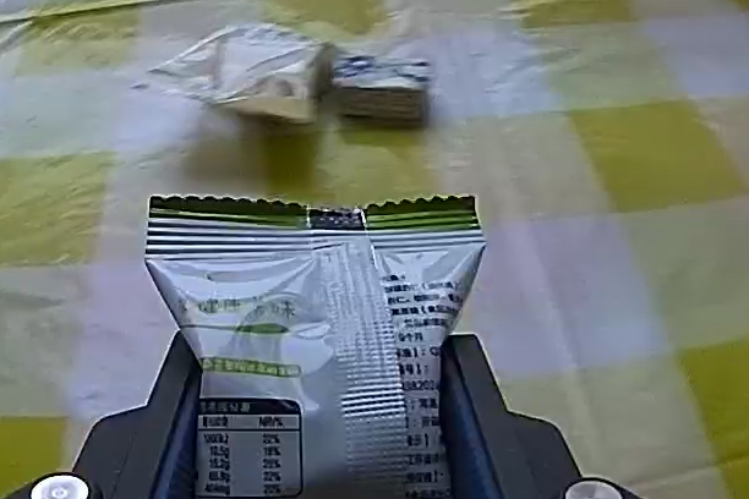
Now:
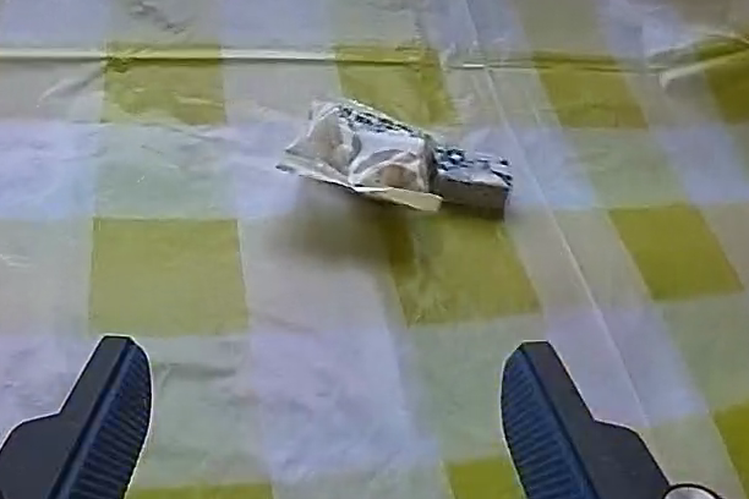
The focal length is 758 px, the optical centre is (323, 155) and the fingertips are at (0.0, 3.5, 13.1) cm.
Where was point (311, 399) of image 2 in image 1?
[137, 329]
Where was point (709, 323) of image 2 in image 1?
[690, 238]
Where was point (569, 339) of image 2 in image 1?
[487, 263]
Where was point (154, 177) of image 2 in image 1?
[46, 120]
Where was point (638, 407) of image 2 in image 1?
[561, 347]
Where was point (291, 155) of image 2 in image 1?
[171, 79]
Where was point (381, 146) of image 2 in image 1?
[263, 58]
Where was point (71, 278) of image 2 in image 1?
out of view
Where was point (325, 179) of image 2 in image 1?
[205, 100]
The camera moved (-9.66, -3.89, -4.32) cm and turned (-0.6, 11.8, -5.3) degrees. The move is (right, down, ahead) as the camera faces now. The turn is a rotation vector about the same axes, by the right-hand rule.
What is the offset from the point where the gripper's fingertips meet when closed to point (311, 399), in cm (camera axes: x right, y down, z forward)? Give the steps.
Match in image 1: (137, 329)
Lens distortion: small
Without the rotation = (137, 329) rotated by (0.6, -11.8, 5.3) degrees = (-56, 307)
Disparity in x = -56 − 311 = -367 px
Pixels from centre = -56 − 323 = -379 px
Depth = (focal length × move right − pixels from centre × move ahead) / disparity = (758 × (-9.66) − (-379) × (-4.32)) / (-367) = (-7322.28 − 1637.28) / (-367) = -8959.56 / (-367) = 24.4 cm
Right of the camera ≈ -0.4 cm
Down from the camera ≈ 8.1 cm
From the fingertips = (right, down, depth) − fingertips = (-0.4, 8.1, 24.4) − (0.0, 3.5, 13.1) = (-0.4, 4.6, 11.3) cm
Would closing now pinch that exact spot? no
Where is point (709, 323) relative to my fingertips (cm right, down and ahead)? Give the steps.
Match in image 1: (690, 238)
Lens distortion: too large to triangulate
Estimated depth ≈ 28.9 cm
Right of the camera ≈ 16.5 cm
Down from the camera ≈ 7.2 cm
From the fingertips = (right, down, depth) − fingertips = (16.5, 7.2, 28.9) − (0.0, 3.5, 13.1) = (16.5, 3.7, 15.8) cm
Would closing now pinch that exact spot? no
